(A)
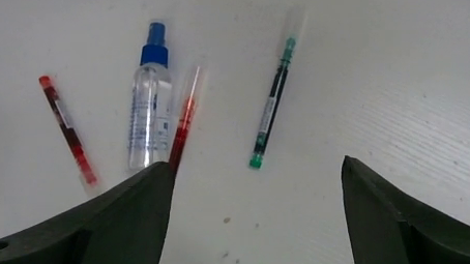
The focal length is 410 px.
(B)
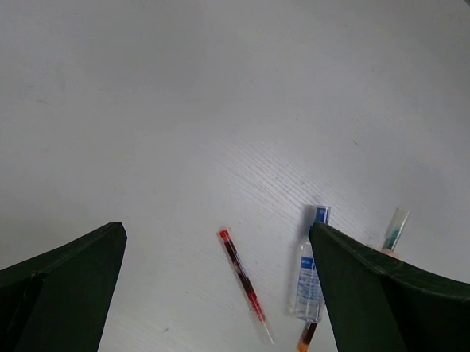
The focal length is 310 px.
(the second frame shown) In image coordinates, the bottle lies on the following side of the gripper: right.
